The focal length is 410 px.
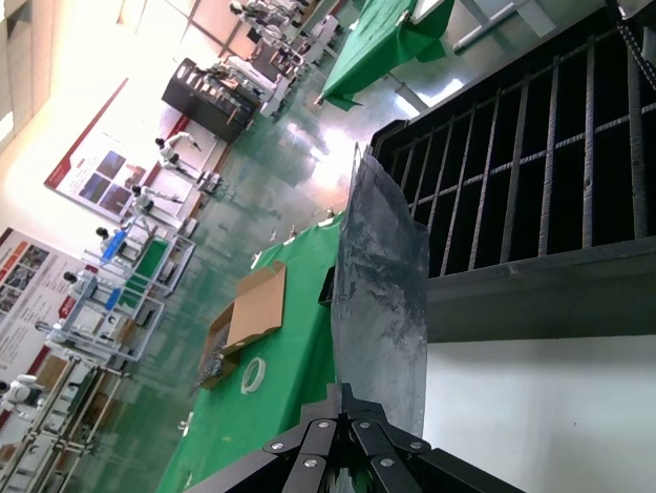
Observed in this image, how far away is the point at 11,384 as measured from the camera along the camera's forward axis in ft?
18.078

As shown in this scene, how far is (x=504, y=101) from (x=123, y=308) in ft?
21.241

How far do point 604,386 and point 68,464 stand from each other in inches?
271.82

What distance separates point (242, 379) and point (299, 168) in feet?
11.561

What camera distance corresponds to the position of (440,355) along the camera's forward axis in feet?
1.911

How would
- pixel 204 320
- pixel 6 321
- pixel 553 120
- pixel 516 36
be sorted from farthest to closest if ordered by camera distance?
pixel 6 321
pixel 204 320
pixel 516 36
pixel 553 120

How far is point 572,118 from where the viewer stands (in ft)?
1.495

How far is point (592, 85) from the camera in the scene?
1.385ft

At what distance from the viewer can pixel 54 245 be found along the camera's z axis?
6645 millimetres

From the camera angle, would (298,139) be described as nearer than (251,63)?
Yes

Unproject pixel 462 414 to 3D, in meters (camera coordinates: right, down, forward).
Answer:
(0.166, 0.208, 0.508)

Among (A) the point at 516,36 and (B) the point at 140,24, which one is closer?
(A) the point at 516,36

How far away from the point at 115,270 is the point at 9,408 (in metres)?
2.261

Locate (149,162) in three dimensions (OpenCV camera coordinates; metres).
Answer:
(-3.259, -1.533, 7.454)

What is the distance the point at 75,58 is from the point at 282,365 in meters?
8.487

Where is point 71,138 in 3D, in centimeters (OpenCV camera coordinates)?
(-446.3, -188.4, 705.8)

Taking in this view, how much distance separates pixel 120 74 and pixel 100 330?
185.31 inches

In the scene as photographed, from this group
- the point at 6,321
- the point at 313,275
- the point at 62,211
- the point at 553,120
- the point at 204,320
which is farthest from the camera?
the point at 62,211

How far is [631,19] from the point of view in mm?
410

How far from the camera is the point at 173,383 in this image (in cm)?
439.0

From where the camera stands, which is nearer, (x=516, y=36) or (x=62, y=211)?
(x=516, y=36)

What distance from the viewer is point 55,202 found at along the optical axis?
6.784 m

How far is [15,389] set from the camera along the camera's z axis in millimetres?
5475
